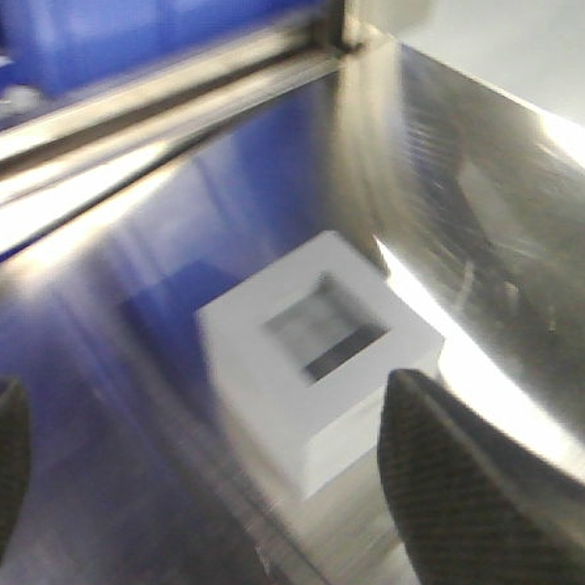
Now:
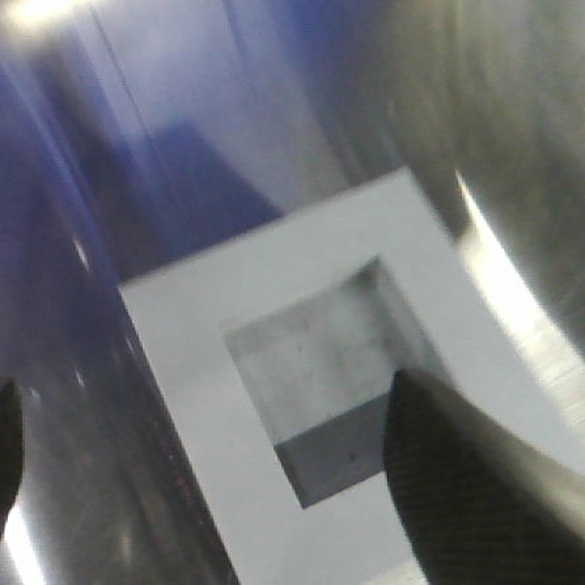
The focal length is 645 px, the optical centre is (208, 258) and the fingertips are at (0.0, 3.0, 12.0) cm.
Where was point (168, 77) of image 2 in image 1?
[179, 243]
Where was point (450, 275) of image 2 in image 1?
[366, 273]
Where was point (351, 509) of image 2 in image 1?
[338, 376]
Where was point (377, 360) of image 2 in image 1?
[338, 323]
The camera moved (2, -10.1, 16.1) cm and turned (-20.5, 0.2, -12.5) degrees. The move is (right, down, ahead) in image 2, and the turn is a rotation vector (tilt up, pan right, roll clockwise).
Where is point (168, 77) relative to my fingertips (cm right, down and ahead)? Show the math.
Match in image 1: (179, 243)
Lens distortion: small
With the camera's turn undone = (179, 243) rotated by (20.5, -0.2, 12.5) degrees = (205, -5)
Shift in y = -5 − 77 = -82 px
Pixels from centre = -5 − 258 = -263 px
Depth = (focal length × move down − pixels from centre × move ahead) ÷ shift = (645 × (-10.1) − (-263) × 16.1) ÷ (-82) = (-6514.5 − (-4234.3)) ÷ (-82) = -2280.2 ÷ (-82) = 27.8 cm
Right of the camera = (x − centre x) × depth ÷ focal length = (168 − 208) × 27.8 ÷ 645 = -1.7 cm
Down from the camera = (y − centre y) × depth ÷ focal length = (77 − 258) × 27.8 ÷ 645 = -7.8 cm
From the fingertips = (right, down, depth) − fingertips = (-1.7, -7.8, 27.8) − (0.0, 3.0, 12.0) = (-1.7, -10.8, 15.8) cm
Between the fingers? no
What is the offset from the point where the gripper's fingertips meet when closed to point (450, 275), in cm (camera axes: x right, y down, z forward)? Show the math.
Match in image 1: (366, 273)
Lens distortion: small
With the camera's turn undone = (366, 273) rotated by (20.5, -0.2, 12.5) degrees = (390, 72)
Shift in y = 72 − 275 = -203 px
Pixels from centre = 72 − 258 = -186 px
Depth = (focal length × move down − pixels from centre × move ahead) ÷ shift = (645 × (-10.1) − (-186) × 16.1) ÷ (-203) = (-6514.5 − (-2994.6)) ÷ (-203) = -3519.9 ÷ (-203) = 17.3 cm
Right of the camera = (x − centre x) × depth ÷ focal length = (450 − 208) × 17.3 ÷ 645 = 6.5 cm
Down from the camera = (y − centre y) × depth ÷ focal length = (275 − 258) × 17.3 ÷ 645 = 0.5 cm
From the fingertips = (right, down, depth) − fingertips = (6.5, 0.5, 17.3) − (0.0, 3.0, 12.0) = (6.5, -2.5, 5.3) cm
Between the fingers? no
